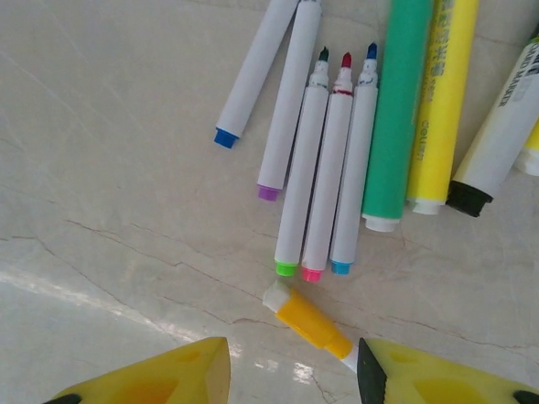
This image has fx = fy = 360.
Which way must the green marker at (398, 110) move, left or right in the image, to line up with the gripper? left
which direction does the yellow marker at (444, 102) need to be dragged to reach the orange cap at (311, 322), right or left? left
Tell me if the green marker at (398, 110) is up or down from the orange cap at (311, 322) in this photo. up
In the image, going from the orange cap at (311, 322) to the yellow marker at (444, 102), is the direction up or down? up
